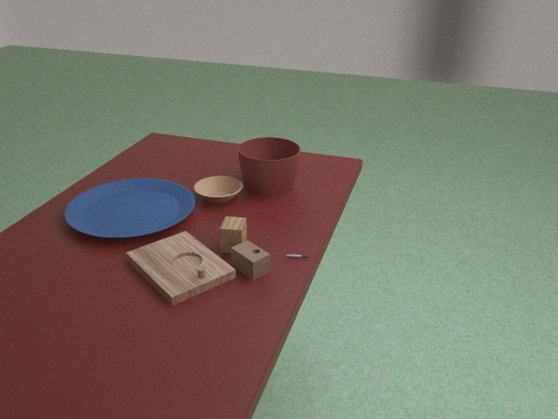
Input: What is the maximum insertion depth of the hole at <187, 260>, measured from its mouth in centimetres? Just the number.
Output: 0.7
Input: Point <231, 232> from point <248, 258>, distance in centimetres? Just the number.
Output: 8.2
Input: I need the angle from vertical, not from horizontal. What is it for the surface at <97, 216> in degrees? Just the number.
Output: 90
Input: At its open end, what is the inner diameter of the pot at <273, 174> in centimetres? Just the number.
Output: 14.0
